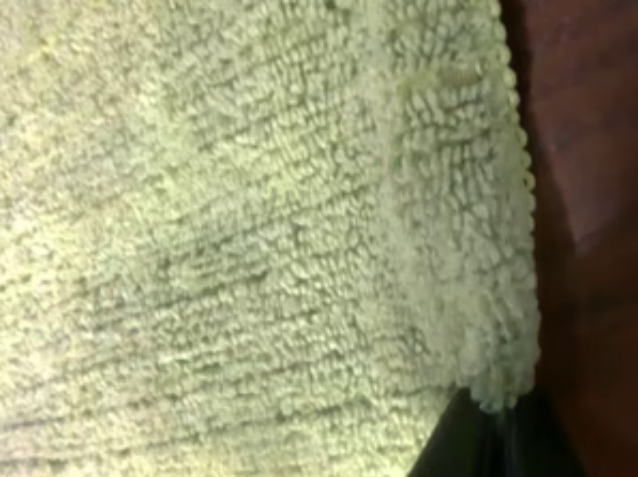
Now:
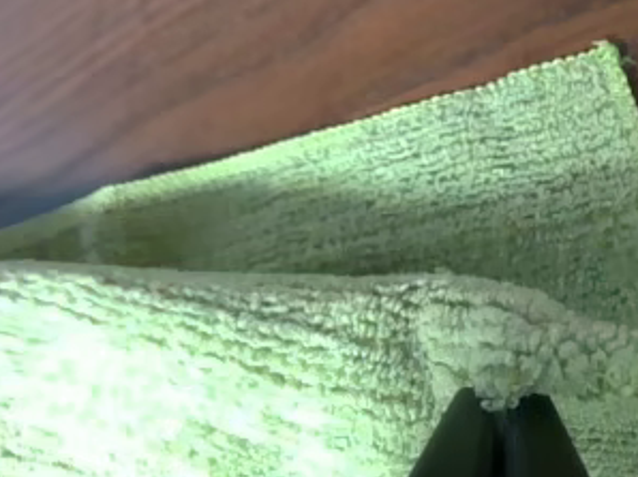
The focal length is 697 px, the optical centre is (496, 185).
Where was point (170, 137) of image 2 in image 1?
out of view
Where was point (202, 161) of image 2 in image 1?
out of view
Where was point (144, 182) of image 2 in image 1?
out of view
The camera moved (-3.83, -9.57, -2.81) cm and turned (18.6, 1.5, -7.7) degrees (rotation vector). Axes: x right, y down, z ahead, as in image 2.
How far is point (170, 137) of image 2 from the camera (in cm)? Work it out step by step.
Match in image 1: out of view, so can't triangulate
Depth ≈ 20.0 cm
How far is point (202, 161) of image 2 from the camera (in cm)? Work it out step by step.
Match in image 1: out of view, so can't triangulate
Depth ≈ 19.3 cm
